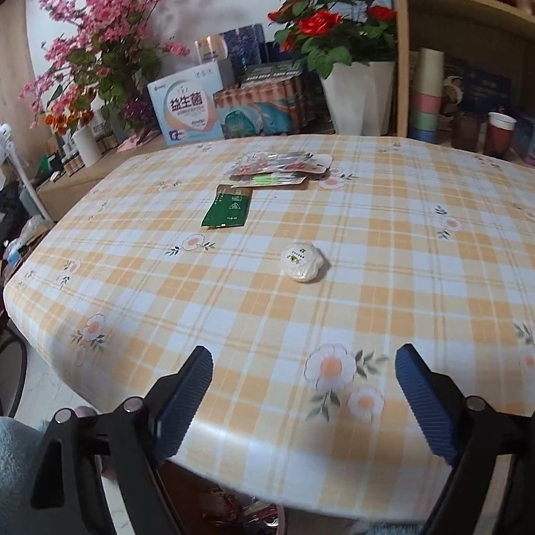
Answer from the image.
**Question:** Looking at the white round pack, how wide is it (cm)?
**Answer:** 4.3cm

